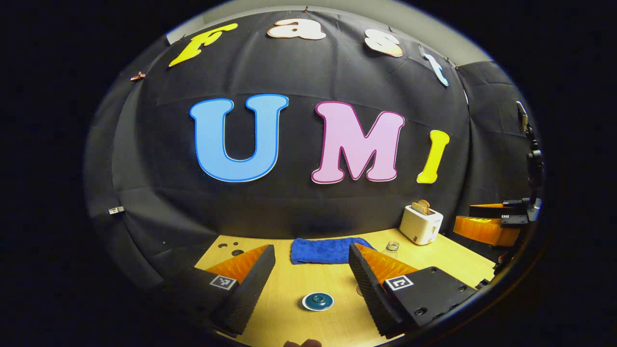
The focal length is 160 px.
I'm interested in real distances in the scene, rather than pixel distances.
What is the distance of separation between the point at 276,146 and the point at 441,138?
0.749 metres

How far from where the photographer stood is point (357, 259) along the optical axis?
0.354 feet

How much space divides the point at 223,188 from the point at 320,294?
1.662 feet

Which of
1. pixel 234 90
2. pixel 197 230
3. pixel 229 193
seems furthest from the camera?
pixel 197 230

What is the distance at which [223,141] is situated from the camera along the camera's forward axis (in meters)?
0.418

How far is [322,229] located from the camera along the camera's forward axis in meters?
0.636

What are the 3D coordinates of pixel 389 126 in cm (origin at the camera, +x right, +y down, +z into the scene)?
(28.9, -21.1, 50.4)

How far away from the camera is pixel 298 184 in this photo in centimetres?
52.7

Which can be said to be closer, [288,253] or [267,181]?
[267,181]

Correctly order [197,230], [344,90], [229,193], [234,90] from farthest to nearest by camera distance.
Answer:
1. [197,230]
2. [229,193]
3. [344,90]
4. [234,90]

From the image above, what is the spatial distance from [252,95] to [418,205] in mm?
847

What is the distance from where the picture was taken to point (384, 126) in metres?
0.500

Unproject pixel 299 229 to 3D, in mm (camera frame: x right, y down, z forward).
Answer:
(-52, 250, 624)

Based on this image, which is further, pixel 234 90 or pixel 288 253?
pixel 288 253

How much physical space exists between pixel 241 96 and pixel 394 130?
558 millimetres

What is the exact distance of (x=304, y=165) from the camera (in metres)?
0.506

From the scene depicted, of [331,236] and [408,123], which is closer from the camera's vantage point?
[408,123]

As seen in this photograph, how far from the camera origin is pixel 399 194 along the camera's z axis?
2.026ft

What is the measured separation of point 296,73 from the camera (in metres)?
0.410

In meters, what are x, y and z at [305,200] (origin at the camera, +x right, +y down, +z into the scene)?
(-0.024, 0.095, 0.556)

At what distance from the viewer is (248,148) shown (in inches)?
17.58

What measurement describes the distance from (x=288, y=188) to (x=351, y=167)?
0.765 ft

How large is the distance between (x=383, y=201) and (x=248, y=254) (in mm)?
625
